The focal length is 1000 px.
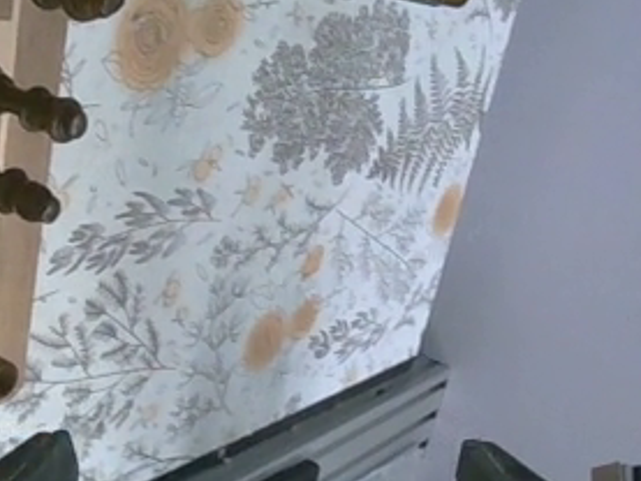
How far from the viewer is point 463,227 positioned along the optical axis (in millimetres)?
837

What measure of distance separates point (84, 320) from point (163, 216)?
6.1cm

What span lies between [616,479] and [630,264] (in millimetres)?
571

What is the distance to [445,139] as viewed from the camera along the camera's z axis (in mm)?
688

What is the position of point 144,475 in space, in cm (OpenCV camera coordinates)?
(-9.5, 12.6, 52.2)

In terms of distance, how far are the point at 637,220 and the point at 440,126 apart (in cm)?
18.9

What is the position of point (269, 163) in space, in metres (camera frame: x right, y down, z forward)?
(-0.027, -0.039, 0.519)

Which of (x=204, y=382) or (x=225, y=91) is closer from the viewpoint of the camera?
(x=225, y=91)

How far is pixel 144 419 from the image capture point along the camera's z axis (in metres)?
0.50

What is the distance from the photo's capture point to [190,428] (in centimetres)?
54.5

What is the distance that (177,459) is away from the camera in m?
0.54

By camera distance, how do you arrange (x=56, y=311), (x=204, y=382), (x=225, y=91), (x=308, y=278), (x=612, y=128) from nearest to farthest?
1. (x=56, y=311)
2. (x=225, y=91)
3. (x=204, y=382)
4. (x=308, y=278)
5. (x=612, y=128)

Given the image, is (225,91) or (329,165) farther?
(329,165)

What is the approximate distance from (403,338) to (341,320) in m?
0.11

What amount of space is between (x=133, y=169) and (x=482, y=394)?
500 mm

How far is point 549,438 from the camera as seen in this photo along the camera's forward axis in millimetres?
822

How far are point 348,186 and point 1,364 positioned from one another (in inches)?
12.12

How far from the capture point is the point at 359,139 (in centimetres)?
58.9

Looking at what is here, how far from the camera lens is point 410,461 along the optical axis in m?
0.86

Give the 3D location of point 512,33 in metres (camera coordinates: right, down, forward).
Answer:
(0.147, -0.158, 0.791)

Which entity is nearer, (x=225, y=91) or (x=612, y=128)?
(x=225, y=91)

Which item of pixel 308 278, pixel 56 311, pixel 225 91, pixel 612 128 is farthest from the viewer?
pixel 612 128

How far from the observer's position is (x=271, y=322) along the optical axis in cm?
57.7
